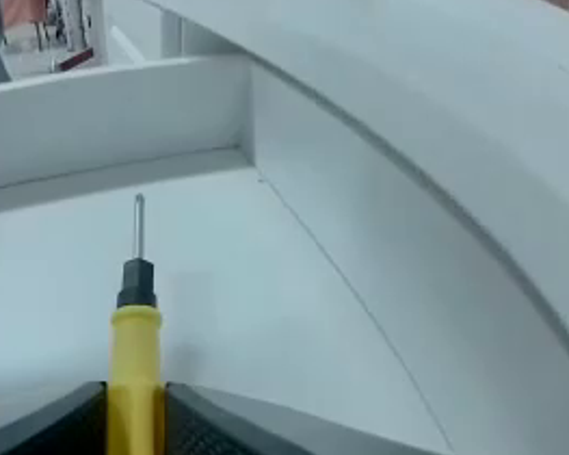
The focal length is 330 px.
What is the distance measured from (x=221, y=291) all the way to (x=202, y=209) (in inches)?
2.80

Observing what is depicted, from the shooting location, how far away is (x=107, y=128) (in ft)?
0.715

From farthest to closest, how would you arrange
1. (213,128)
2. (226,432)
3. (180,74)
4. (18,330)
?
1. (213,128)
2. (180,74)
3. (18,330)
4. (226,432)

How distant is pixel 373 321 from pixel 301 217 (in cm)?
8.6

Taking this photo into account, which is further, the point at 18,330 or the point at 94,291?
the point at 94,291

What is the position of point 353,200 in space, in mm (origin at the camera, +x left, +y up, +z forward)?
(-40, 15, 200)

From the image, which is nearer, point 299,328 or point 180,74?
point 299,328

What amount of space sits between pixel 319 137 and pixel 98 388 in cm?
18.5

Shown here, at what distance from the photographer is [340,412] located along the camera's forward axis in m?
0.166

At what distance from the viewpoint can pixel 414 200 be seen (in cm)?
16.6

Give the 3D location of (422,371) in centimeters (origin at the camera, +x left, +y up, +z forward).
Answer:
(-7.7, -7.3, 17.5)

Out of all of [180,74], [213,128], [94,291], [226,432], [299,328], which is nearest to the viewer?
[226,432]

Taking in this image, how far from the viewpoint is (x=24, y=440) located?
52mm

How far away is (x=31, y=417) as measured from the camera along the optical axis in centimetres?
6.2

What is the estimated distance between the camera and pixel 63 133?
0.651 ft

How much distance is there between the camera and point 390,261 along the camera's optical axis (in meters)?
0.186

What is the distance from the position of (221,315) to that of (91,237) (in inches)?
3.99

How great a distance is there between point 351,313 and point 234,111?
18.3 centimetres

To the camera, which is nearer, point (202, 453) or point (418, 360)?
point (202, 453)

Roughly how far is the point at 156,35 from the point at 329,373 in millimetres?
279

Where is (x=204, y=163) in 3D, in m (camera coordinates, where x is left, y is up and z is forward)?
(0.066, 0.055, 0.275)

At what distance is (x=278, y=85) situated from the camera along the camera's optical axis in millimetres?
235

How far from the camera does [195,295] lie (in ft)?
0.613
